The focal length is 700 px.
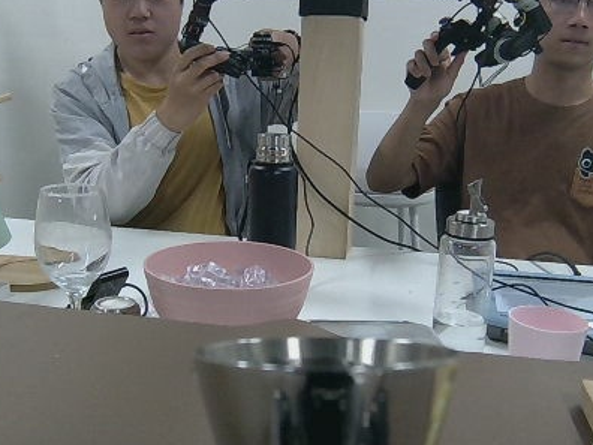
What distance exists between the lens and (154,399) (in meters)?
0.46

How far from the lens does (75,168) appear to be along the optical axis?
137.2 cm

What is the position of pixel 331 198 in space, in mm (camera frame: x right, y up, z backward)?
(58, 40, -1167)

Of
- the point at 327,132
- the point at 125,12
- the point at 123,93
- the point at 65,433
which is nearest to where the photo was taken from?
the point at 65,433

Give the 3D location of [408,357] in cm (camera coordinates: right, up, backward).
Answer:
(2.6, -3.2, -16.6)

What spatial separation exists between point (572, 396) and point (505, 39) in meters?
0.79

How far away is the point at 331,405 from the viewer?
0.397ft

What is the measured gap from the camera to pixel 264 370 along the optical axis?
121 mm

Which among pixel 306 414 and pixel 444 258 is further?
pixel 444 258

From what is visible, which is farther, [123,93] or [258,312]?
[123,93]

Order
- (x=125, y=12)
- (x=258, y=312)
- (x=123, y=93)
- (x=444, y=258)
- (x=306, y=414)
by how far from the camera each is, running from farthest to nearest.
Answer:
(x=123, y=93) > (x=125, y=12) > (x=444, y=258) > (x=258, y=312) > (x=306, y=414)

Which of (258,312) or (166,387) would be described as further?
(258,312)

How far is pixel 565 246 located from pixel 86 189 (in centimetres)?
108.6

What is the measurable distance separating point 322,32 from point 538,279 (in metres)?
0.50

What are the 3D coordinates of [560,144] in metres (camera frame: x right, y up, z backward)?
(0.541, 0.159, -1.456)

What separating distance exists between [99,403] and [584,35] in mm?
1242

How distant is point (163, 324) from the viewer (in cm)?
58.7

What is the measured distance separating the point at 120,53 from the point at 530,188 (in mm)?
890

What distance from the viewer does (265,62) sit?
1.20 meters

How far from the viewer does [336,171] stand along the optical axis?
115.9cm

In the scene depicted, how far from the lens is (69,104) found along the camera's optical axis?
1417 millimetres

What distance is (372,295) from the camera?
100.7 cm

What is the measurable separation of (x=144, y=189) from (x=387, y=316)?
0.60 metres
